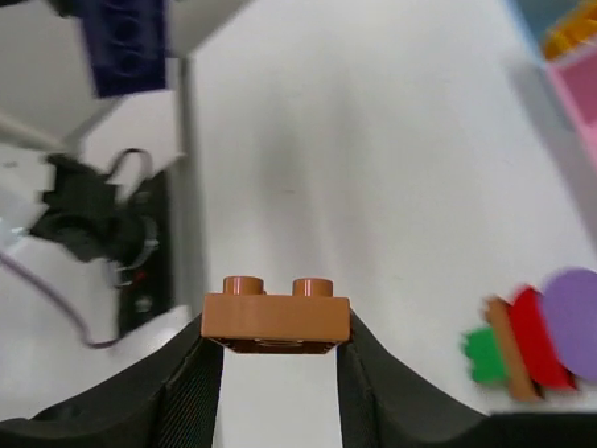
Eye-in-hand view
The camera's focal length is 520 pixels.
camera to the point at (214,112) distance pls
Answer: approximately 25.8 in
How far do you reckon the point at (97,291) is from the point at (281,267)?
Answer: approximately 12.5 in
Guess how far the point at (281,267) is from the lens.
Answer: approximately 19.0 in
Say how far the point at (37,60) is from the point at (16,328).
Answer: approximately 16.0 in
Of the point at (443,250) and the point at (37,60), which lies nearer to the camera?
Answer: the point at (443,250)
